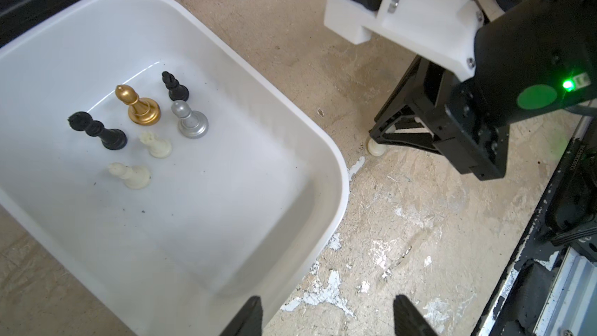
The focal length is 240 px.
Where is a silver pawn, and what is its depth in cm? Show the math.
Location: (194, 124)
Opposite edges: (171, 109), (205, 133)
Size in pixels = √((205 - 171)² + (133 - 109)²) = 42 px
Physical size ≈ 3.5 cm
Depth = focal length × physical size / size in pixels = 240 × 3.5 / 42 = 20.0 cm
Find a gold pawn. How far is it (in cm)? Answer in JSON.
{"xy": [142, 107], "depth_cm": 21.0}
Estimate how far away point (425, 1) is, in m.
0.13
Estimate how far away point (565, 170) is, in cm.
29.5
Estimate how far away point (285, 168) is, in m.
0.23
